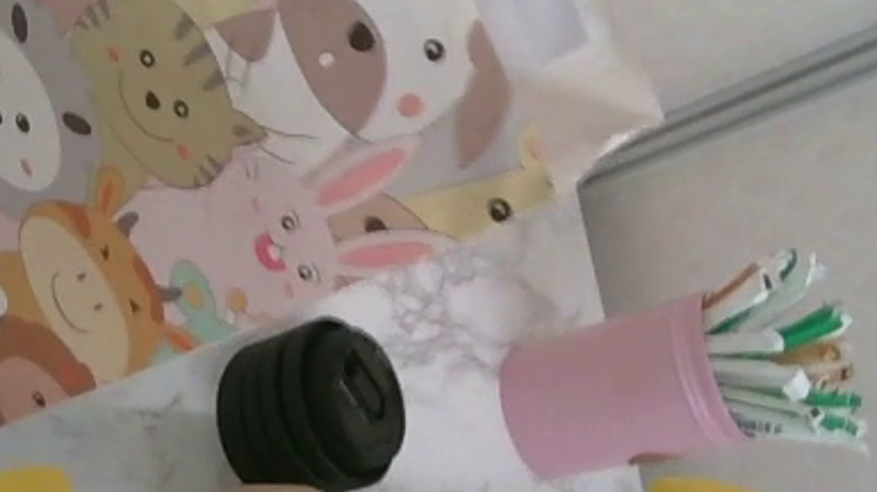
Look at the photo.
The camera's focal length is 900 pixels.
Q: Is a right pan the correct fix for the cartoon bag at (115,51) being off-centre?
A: no
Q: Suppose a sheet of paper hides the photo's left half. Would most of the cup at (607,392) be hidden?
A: no
